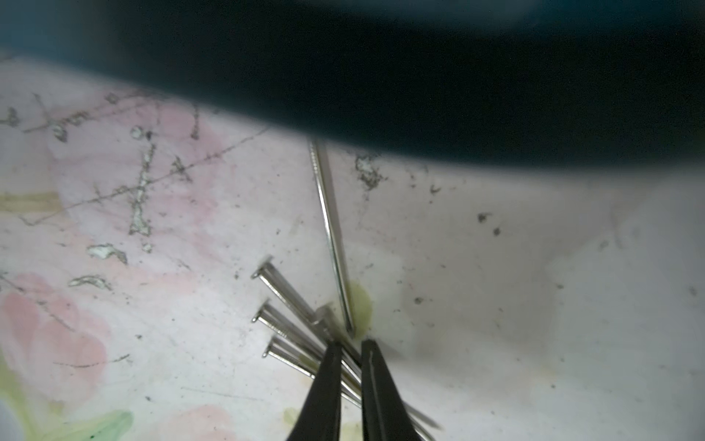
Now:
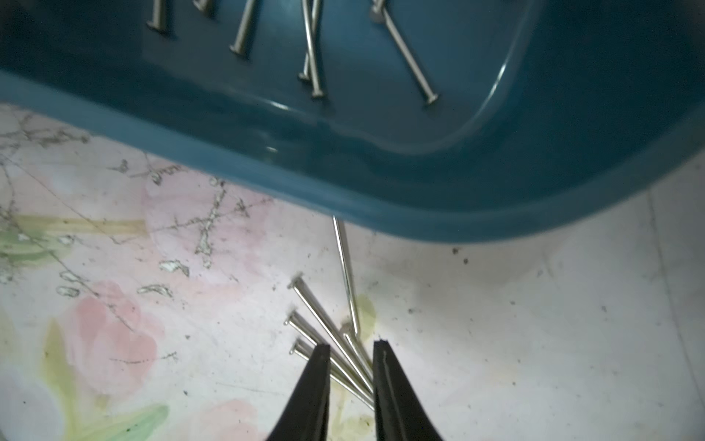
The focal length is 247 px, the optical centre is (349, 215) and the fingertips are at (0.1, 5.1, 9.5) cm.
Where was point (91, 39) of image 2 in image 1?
out of view
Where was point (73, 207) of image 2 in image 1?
out of view
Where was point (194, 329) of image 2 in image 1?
[145, 327]
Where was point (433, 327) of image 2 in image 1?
[447, 320]
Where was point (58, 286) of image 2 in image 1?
out of view
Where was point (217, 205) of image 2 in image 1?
[147, 166]
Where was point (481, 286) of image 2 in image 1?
[517, 265]
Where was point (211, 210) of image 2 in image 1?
[140, 175]
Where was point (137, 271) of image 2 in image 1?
[62, 259]
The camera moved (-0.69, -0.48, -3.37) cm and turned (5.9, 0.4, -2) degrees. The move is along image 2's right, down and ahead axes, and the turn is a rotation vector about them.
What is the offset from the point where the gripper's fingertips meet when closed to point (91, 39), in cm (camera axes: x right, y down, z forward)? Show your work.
Same point in image 1: out of view, so can't triangulate
Estimated depth ≈ 10.8 cm
Right of the camera ≈ -11.3 cm
Down from the camera ≈ -7.2 cm
Offset = (right, down, depth) - fingertips = (-11.3, -7.2, 10.8) - (0.1, 5.1, 9.5) = (-11.4, -12.3, 1.3) cm
Would closing now pinch that exact spot? no
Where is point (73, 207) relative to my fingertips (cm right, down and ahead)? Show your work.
Same point in image 1: out of view, so can't triangulate
Estimated depth ≈ 13.3 cm
Right of the camera = (x - centre x) * depth / focal length = (73 - 349) * 13.3 / 247 = -14.9 cm
Down from the camera = (y - centre y) * depth / focal length = (207 - 215) * 13.3 / 247 = -0.4 cm
Offset = (right, down, depth) - fingertips = (-14.9, -0.4, 13.3) - (0.1, 5.1, 9.5) = (-15.0, -5.5, 3.8) cm
Would closing now pinch that exact spot? no
